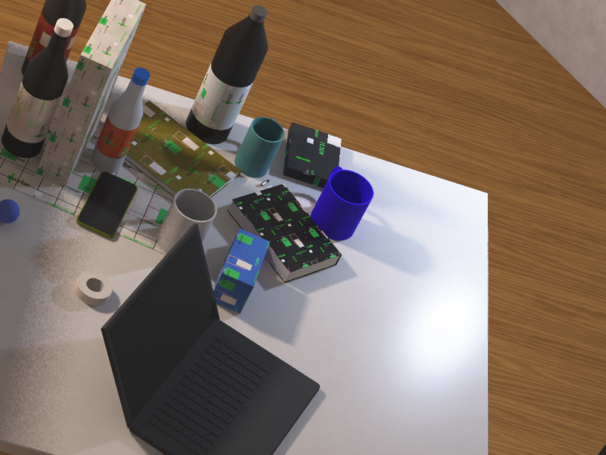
Report the depth value at the phone @ (x=107, y=205). (Unit: m)
3.79
Let me know the depth of the box @ (x=310, y=155). (Unit: m)
4.06
How far back from the lens is the laptop @ (x=197, y=367), in m?
3.59
Given 2.4 meters, is the surface at (x=203, y=287) nearer the camera than that?
Nope.
